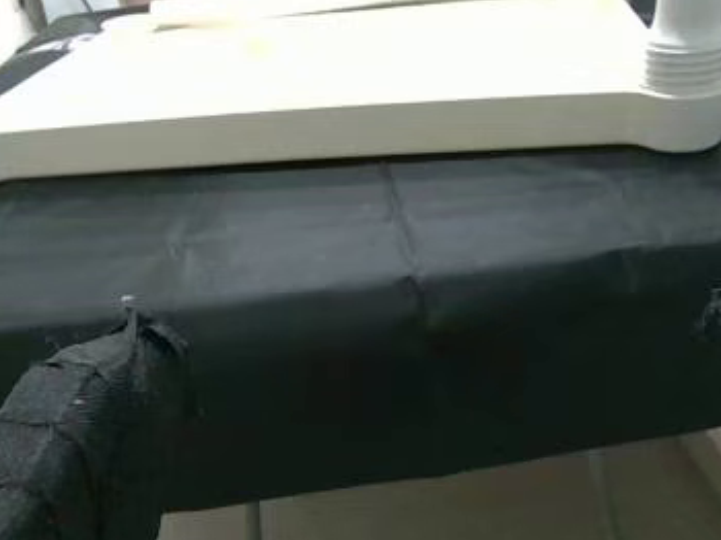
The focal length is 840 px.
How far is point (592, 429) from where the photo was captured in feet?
1.314

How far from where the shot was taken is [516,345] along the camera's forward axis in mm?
388

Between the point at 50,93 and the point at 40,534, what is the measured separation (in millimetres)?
604

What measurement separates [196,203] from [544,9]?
38.6 centimetres

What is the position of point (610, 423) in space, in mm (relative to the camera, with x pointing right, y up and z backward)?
(120, -74, -400)

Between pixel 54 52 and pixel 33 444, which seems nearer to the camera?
pixel 33 444

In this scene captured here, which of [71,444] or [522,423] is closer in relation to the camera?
[71,444]

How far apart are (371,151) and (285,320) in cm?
17.4

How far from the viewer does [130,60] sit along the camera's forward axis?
702 mm

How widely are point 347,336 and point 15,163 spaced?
0.964 feet

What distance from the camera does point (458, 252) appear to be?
40.4 cm

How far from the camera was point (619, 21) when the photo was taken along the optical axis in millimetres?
656

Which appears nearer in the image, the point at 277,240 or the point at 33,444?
the point at 33,444

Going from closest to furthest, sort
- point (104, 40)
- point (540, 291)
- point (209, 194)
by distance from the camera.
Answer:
point (540, 291) < point (209, 194) < point (104, 40)

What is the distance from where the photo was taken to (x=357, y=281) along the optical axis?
390 millimetres

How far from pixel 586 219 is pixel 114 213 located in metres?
0.266

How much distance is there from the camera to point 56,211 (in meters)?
0.504

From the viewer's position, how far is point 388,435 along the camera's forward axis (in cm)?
39.6

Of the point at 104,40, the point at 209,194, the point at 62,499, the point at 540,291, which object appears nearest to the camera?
the point at 62,499

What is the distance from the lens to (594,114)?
497 mm

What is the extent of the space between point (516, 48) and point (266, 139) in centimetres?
21.2

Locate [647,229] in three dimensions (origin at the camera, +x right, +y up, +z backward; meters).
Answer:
(0.139, 0.020, -0.401)

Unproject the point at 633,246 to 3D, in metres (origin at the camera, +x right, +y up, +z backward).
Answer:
(0.129, 0.011, -0.391)
